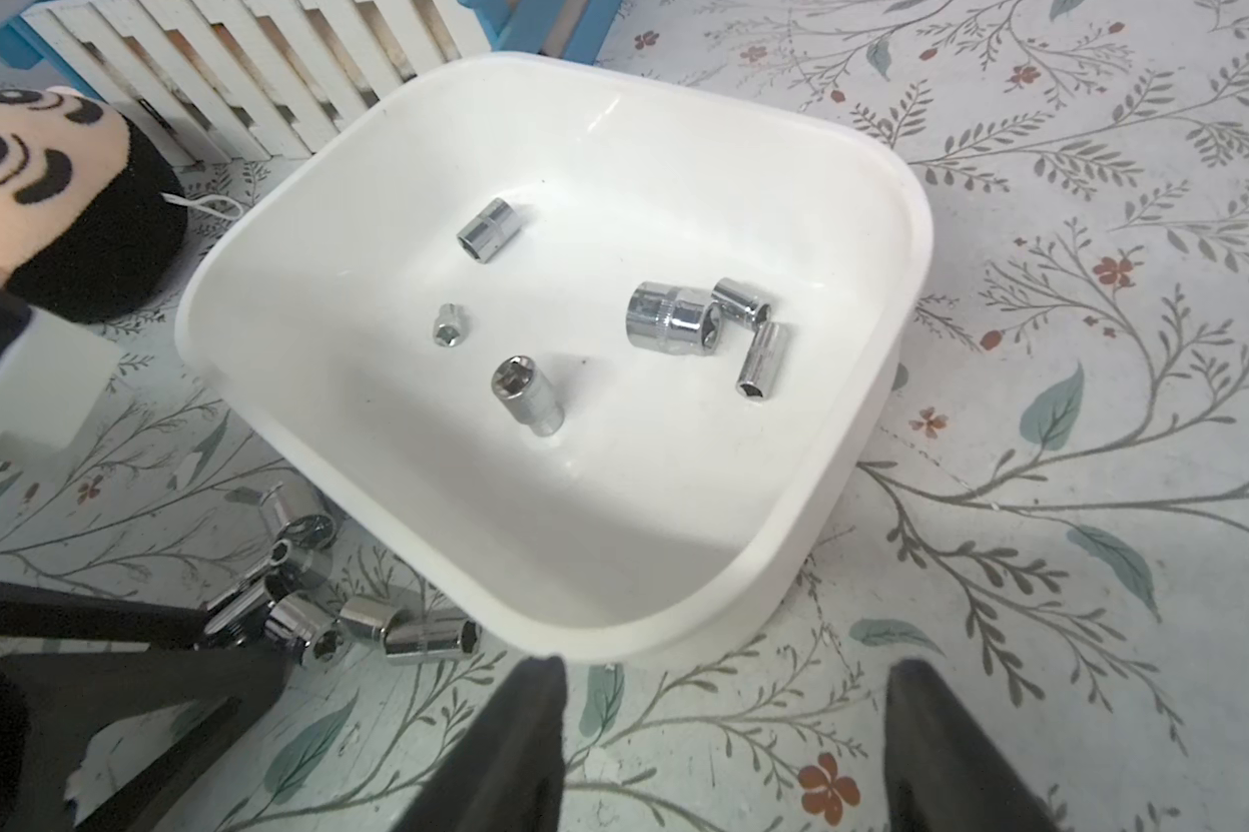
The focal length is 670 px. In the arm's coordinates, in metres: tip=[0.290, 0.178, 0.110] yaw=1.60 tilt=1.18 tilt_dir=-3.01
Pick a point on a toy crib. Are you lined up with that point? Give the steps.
Toy crib: at (243, 61)
Spot straight below the gripper: (810, 804)
Offset right in the picture ~ -0.280 m
Offset up in the picture ~ 0.313 m
Picture right, in the arm's axes = (cos(yaw), sin(yaw)) = (cos(1.60), sin(1.60)) = (-0.029, 1.000)
Picture up, in the arm's axes = (-sin(yaw), cos(yaw)) = (-1.000, -0.029)
Move = offset right * picture right + offset up * picture up = -0.280 * (-0.029, 1.000) + 0.313 * (-1.000, -0.029) = (-0.305, -0.289) m
Target = tip + move = (0.290, 0.178) + (-0.305, -0.289) = (-0.015, -0.111) m
Length of the move = sqrt((-0.305)**2 + (-0.289)**2) = 0.420 m
Lined up (within 0.02 m)? 0.420 >= 0.02, so no
